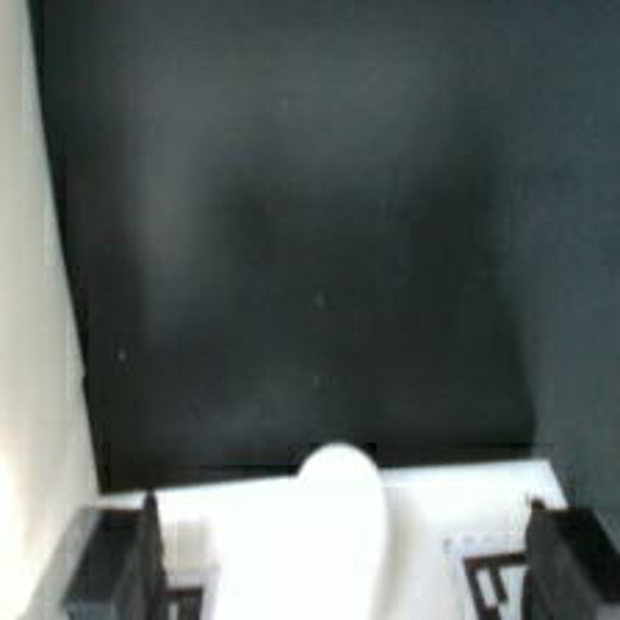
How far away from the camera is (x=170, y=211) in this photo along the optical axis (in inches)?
3.59

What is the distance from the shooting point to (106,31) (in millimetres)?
81

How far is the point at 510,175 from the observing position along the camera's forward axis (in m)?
0.094

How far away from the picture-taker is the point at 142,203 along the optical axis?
90mm

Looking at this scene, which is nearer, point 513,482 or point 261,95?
point 261,95

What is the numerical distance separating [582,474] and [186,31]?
119 millimetres

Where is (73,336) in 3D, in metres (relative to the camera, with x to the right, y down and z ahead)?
(-0.053, 0.004, 0.096)

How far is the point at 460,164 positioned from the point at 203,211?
0.055 metres

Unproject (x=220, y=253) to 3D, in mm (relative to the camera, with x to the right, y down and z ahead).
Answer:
(-20, -6, 94)

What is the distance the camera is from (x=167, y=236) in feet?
0.304

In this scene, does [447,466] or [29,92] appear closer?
[29,92]

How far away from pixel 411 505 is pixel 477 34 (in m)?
0.057

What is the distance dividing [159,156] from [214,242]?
1.5 centimetres

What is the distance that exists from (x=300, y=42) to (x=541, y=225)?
58 mm

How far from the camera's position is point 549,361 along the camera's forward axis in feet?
0.358

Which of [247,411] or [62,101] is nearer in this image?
[62,101]

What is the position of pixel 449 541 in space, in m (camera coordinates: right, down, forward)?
(0.029, 0.028, 0.093)

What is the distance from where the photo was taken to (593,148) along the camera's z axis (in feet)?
0.309

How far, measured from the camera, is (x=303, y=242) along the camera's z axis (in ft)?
0.312

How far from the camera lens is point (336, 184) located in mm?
92
